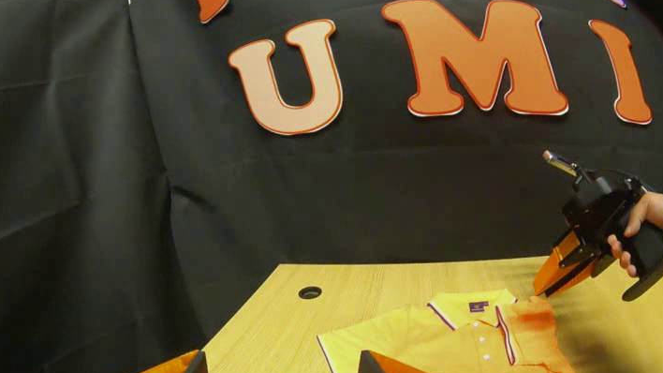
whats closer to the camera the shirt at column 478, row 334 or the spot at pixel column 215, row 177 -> the shirt at column 478, row 334
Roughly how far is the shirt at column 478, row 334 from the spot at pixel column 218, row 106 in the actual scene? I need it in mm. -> 868 millimetres
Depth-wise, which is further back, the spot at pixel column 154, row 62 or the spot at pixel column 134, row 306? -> the spot at pixel column 154, row 62
